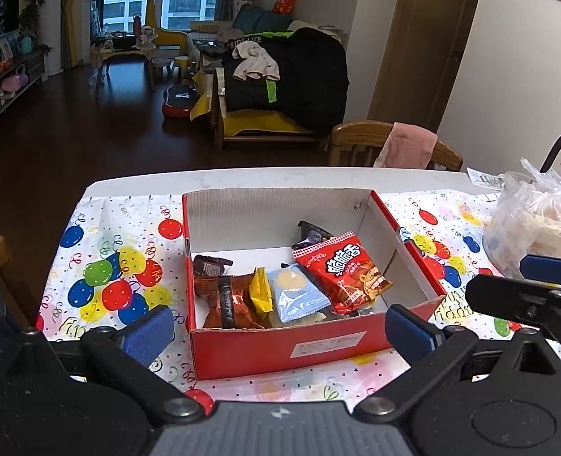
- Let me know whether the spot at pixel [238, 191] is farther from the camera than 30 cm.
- yes
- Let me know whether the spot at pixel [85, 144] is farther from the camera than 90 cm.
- yes
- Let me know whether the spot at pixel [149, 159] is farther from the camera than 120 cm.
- yes
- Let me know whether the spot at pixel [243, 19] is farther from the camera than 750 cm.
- no
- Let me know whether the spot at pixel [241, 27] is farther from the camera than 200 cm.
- yes
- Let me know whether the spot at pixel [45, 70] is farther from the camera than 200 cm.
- yes
